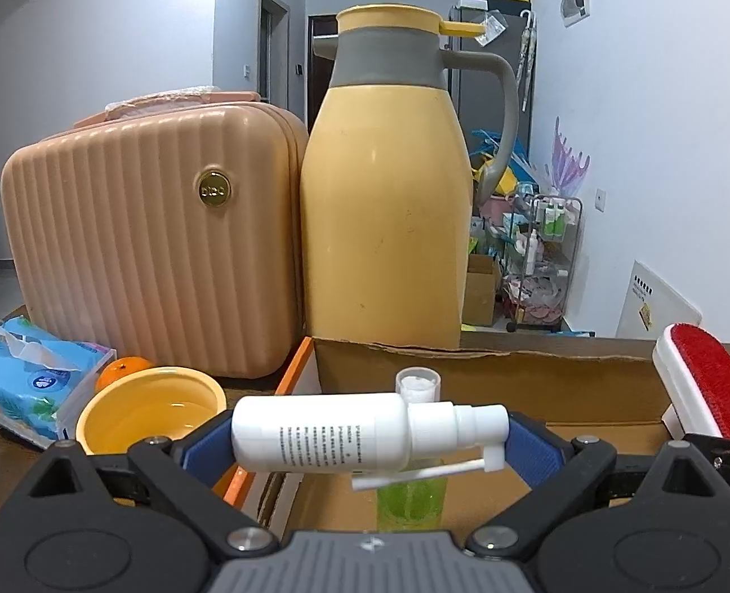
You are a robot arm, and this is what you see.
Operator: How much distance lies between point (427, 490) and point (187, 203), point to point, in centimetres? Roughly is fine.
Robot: Around 25 centimetres.
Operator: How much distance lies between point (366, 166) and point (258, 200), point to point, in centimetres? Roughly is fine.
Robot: Around 8 centimetres.
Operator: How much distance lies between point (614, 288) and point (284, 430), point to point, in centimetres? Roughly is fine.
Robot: Around 160 centimetres.
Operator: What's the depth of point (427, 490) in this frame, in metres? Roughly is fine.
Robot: Point (427, 490) sits about 0.16 metres away.
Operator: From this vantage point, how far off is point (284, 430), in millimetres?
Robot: That's 127 millimetres.
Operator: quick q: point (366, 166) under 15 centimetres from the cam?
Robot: no
